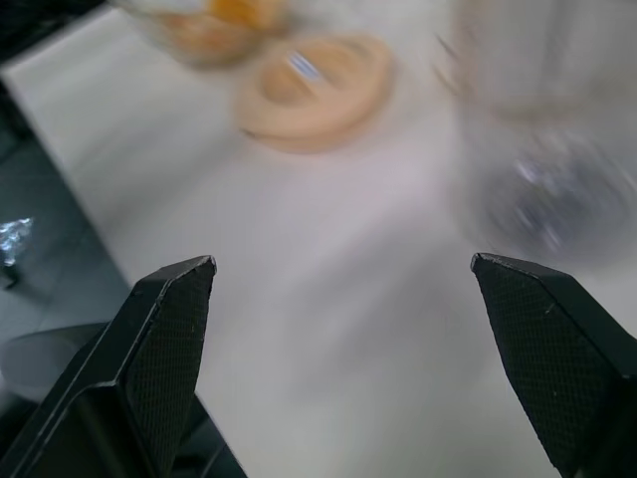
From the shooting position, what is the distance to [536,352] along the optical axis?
74 mm

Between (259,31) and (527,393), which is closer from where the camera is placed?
(527,393)

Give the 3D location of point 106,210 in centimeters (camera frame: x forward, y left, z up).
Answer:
(31.6, 16.8, 2.3)

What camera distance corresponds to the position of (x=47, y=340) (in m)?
0.350

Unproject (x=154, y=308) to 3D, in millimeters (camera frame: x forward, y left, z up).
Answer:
(67, 27, -12)

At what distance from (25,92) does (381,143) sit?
46.5 cm

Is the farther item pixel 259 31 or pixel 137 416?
pixel 259 31

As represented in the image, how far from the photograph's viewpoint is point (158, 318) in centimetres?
6.6

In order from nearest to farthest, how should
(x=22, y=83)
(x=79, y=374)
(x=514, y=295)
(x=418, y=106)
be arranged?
1. (x=79, y=374)
2. (x=514, y=295)
3. (x=418, y=106)
4. (x=22, y=83)

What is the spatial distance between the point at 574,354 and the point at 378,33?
0.366 metres

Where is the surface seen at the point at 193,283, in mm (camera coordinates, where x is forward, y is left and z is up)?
(85, 26, -10)

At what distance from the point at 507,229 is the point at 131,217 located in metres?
0.262

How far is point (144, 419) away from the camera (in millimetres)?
60

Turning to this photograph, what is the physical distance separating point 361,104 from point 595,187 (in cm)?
16.3

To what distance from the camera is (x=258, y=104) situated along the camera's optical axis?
1.050 ft

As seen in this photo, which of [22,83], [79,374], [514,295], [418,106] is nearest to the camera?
[79,374]

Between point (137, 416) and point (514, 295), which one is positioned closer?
point (137, 416)

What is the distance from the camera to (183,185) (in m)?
0.307

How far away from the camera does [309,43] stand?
13.66 inches

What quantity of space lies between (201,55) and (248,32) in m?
0.053

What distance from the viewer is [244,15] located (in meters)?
0.376

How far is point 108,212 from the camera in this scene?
31.4 cm

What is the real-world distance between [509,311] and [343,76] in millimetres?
273
